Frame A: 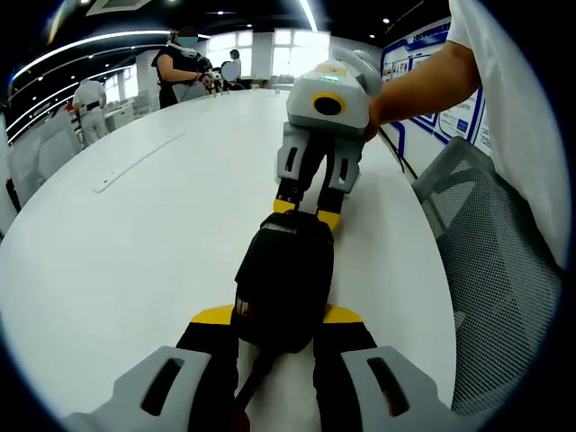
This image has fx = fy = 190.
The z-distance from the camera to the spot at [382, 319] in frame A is 137 millimeters.
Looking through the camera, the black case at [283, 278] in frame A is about 83 millimeters away.
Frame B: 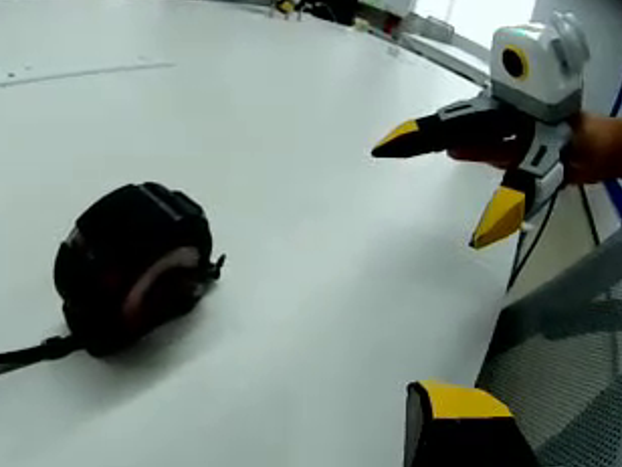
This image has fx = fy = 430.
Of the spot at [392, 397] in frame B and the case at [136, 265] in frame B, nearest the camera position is the case at [136, 265] in frame B.
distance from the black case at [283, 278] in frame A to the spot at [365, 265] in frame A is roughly 131 millimeters
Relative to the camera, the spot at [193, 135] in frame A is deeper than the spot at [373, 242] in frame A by 227 millimeters.
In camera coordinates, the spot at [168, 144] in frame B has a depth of 411 millimeters.
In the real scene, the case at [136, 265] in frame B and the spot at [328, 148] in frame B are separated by 399 millimeters, point to point.
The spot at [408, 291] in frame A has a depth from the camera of 158 millimeters.
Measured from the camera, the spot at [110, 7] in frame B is 884 millimeters away.
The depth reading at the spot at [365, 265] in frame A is 181 millimeters.
